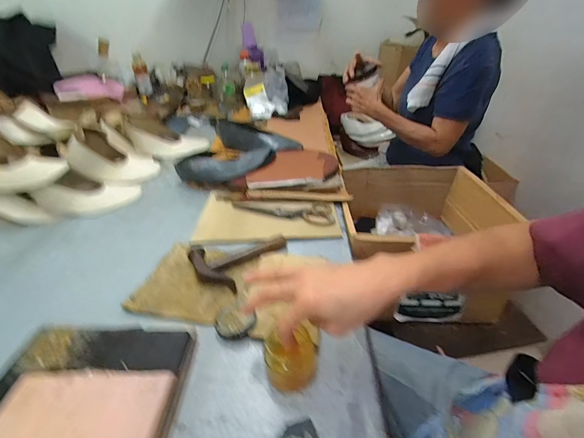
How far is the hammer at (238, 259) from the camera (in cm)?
55.3
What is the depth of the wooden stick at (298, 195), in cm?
70.6
